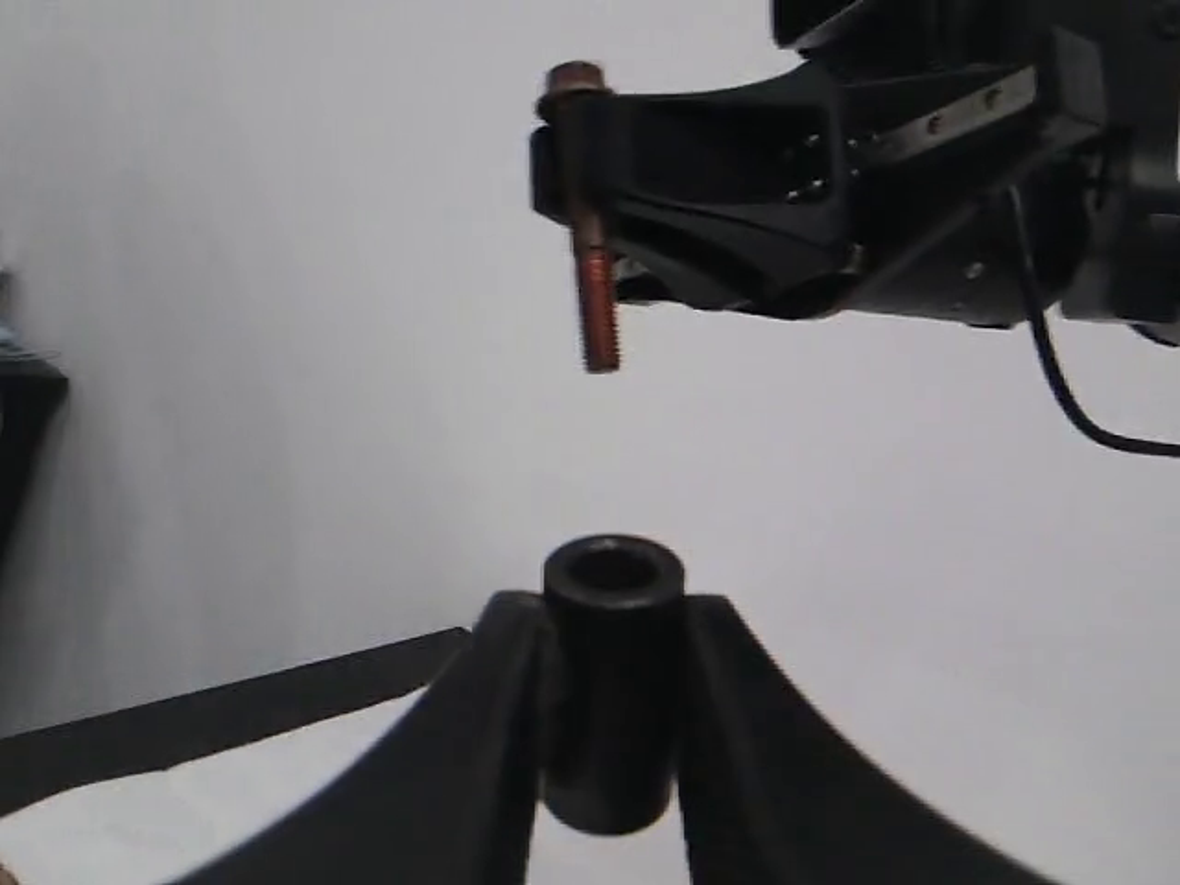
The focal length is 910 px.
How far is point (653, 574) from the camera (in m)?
0.108
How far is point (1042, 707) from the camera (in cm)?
66.4
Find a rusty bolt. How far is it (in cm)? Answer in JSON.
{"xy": [594, 277], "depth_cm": 20.1}
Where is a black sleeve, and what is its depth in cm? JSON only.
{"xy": [613, 740], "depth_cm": 10.6}
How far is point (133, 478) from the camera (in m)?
1.194
